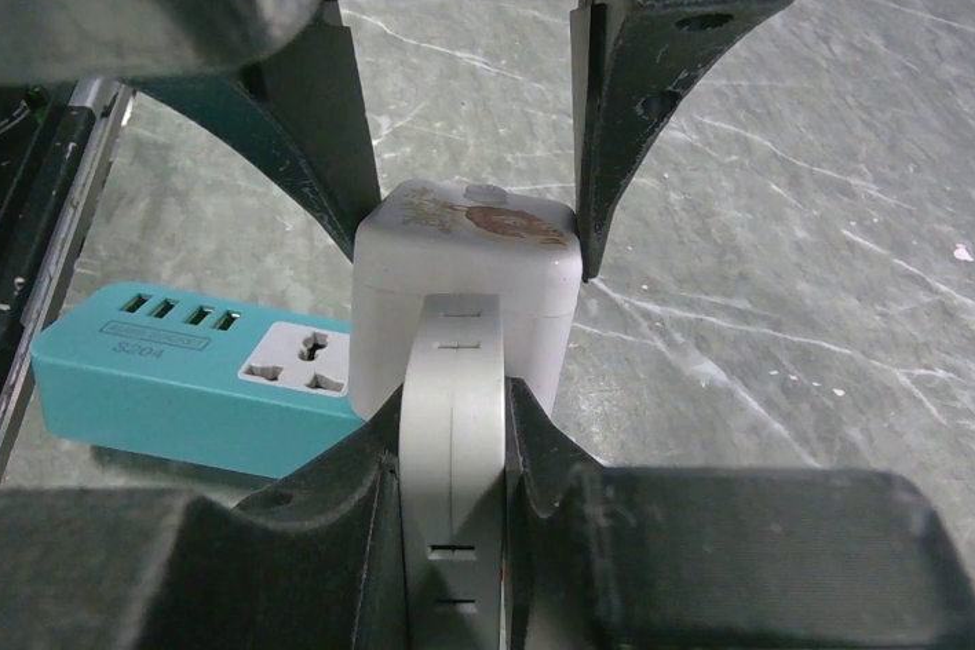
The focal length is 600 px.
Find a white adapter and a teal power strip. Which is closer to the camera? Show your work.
White adapter: at (451, 240), depth ≈ 14.9 cm
Teal power strip: at (187, 378), depth ≈ 17.9 cm
Comparison: 14.9 < 17.9
Answer: white adapter
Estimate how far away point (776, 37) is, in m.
0.413
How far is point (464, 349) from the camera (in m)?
0.108
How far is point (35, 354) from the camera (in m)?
0.176
